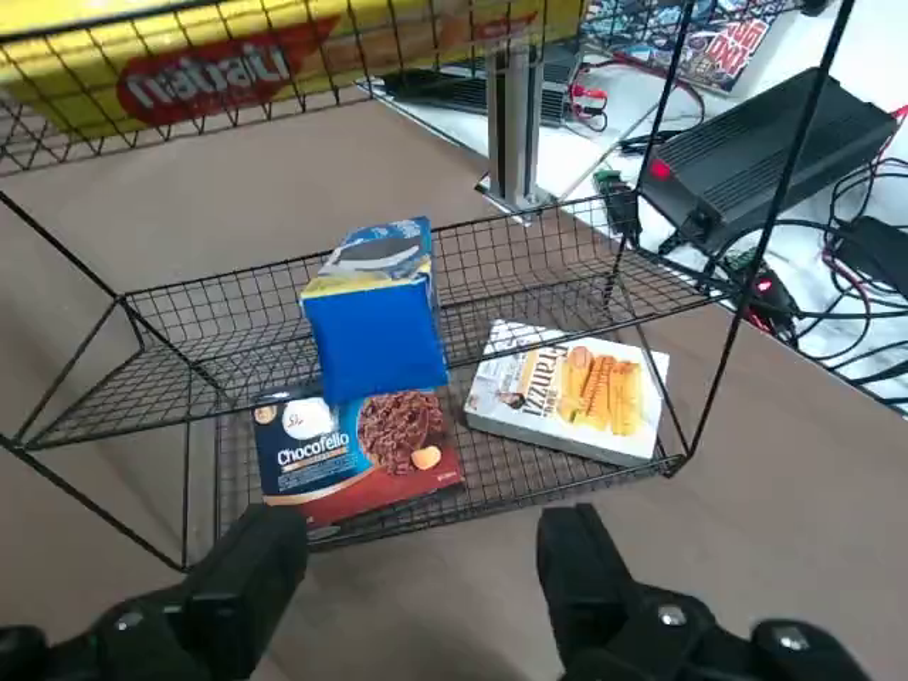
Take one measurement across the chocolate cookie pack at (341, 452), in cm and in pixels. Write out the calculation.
Actual size ~ 15.3 cm
Endpoints: (260, 463), (447, 439)
Apparent size = sqrt((447 - 260)**2 + (463 - 439)**2) = 189 px
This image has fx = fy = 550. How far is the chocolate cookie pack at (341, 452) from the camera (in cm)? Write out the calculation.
Distance = focal length * actual size / apparent size = 550 * 15.3 / 189 = 44.5 cm
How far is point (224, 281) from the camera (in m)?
0.61
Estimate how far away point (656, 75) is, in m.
0.72
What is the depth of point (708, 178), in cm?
56.5
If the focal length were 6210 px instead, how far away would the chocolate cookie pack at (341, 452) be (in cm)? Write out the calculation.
Distance = focal length * actual size / apparent size = 6210 * 15.3 / 189 = 502.7 cm
